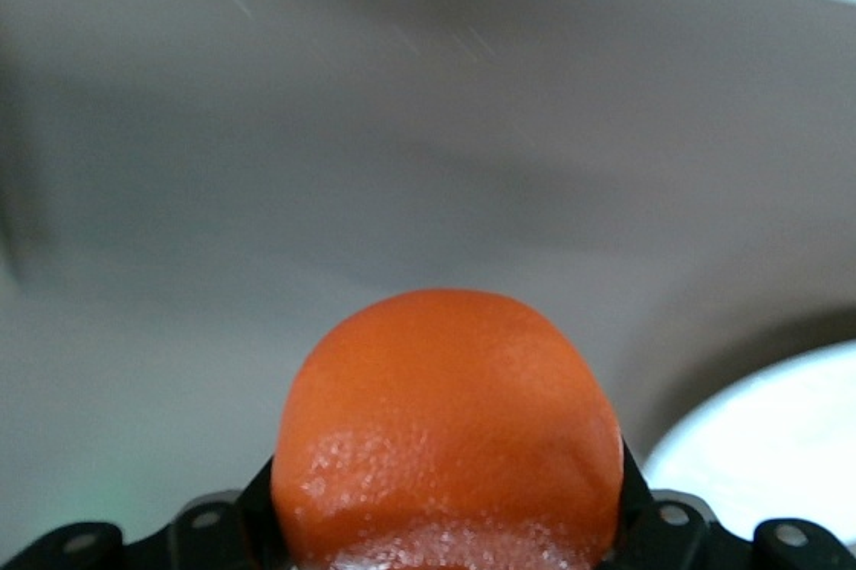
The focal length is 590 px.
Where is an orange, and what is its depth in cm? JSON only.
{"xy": [450, 446], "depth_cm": 10.3}
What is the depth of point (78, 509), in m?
0.363
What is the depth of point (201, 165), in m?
0.229
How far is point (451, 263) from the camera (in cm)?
27.0
